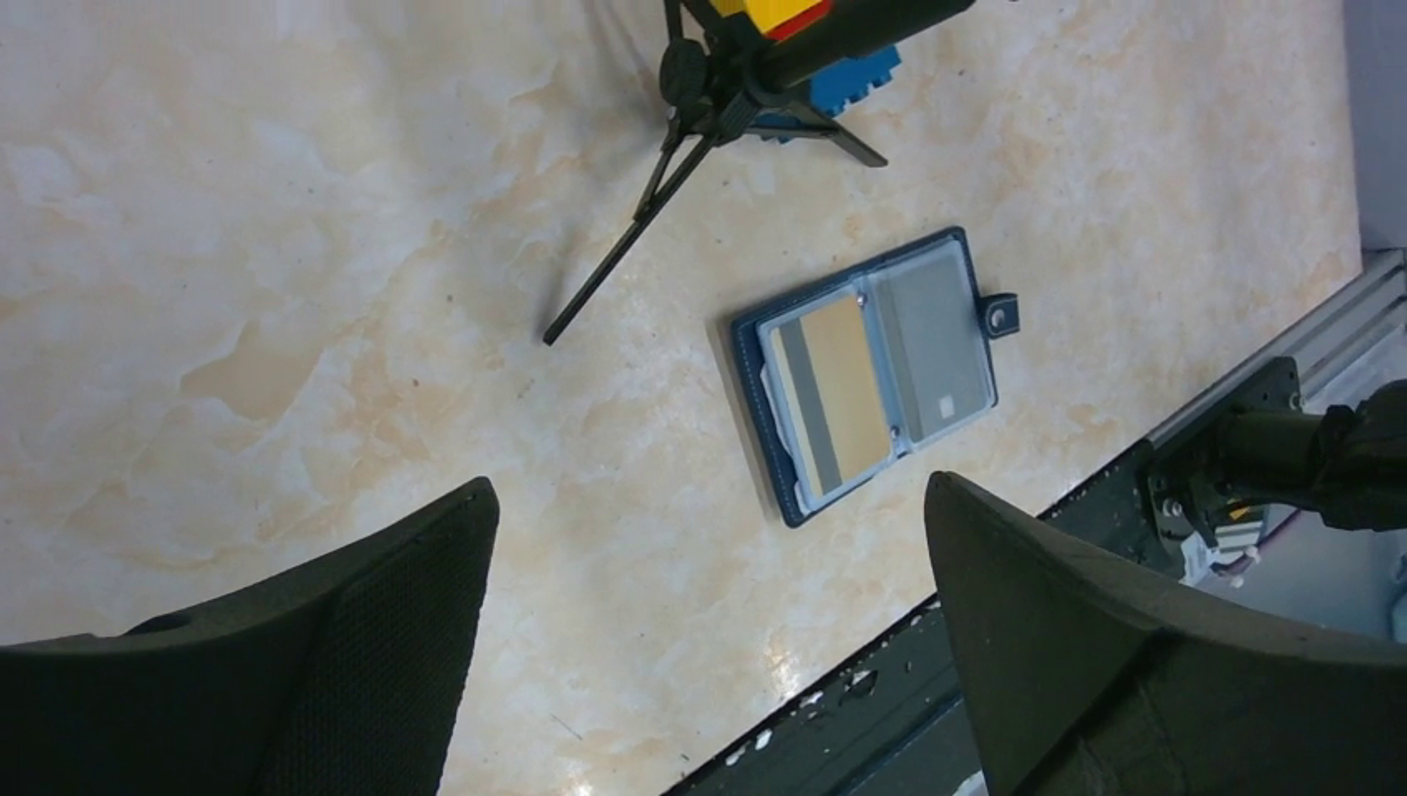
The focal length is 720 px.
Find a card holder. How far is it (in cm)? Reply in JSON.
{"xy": [861, 352], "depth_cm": 34.8}
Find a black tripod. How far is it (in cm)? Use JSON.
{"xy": [730, 82], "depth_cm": 23.8}
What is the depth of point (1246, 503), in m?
0.509
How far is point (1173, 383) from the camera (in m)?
0.498
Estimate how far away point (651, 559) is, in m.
0.320
